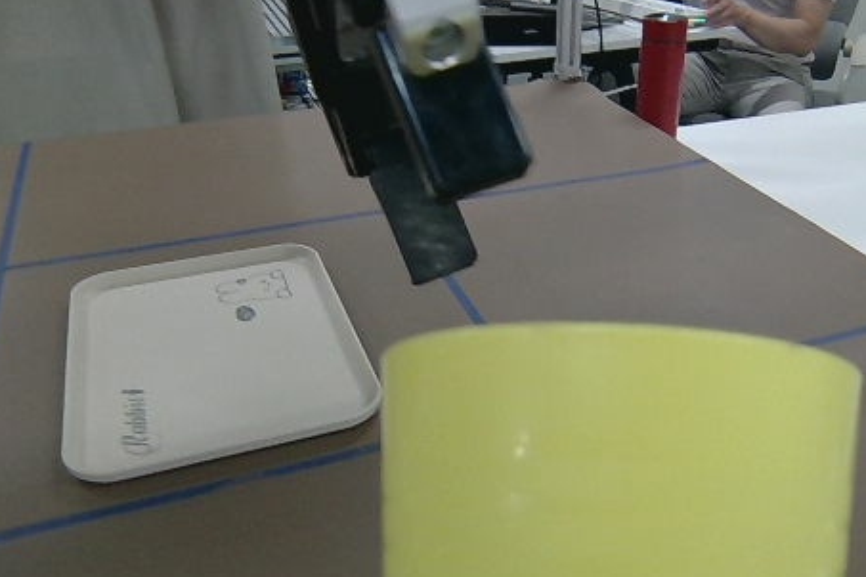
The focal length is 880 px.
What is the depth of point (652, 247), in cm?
89.8
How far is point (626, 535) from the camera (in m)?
0.095
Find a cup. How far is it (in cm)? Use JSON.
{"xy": [618, 497], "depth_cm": 9.5}
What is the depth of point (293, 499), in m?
0.580
